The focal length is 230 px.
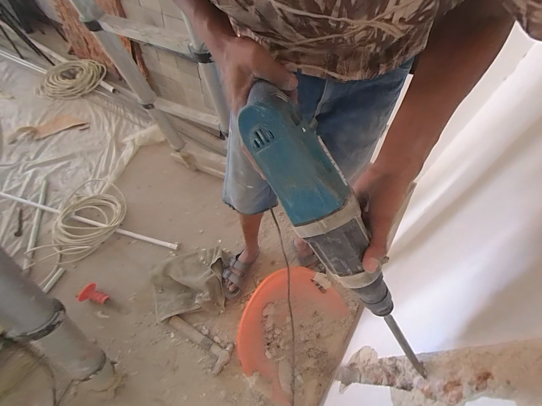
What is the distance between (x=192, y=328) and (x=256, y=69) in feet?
3.163

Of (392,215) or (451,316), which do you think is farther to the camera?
(451,316)

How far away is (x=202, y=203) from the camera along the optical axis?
128.1 cm

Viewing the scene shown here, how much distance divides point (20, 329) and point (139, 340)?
529 millimetres

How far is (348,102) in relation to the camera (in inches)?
18.33

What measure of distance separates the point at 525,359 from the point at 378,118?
433 mm

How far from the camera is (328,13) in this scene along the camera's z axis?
227 mm

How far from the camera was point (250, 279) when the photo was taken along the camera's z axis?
3.377ft

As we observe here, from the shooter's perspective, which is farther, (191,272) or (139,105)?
(139,105)

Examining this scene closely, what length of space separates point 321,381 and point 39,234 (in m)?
1.402

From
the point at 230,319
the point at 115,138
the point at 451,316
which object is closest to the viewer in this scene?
the point at 451,316

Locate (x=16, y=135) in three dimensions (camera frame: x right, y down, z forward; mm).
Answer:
(-1620, -433, 1454)

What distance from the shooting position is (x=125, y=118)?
1672 mm

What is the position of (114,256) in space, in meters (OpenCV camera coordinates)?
(-0.730, 0.250, 1.068)

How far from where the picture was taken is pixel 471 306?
34.8cm

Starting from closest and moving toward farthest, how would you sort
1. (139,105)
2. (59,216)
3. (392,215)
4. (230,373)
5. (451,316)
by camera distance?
(392,215) → (451,316) → (230,373) → (59,216) → (139,105)

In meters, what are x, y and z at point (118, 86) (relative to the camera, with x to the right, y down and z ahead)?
(-1.264, -0.964, 1.890)

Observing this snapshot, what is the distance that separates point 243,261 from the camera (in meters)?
1.034

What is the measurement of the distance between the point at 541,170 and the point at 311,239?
0.415m

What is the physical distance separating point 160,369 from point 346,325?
726mm

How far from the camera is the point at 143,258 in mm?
1074

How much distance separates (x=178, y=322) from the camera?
908 millimetres

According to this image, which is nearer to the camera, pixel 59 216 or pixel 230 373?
pixel 230 373
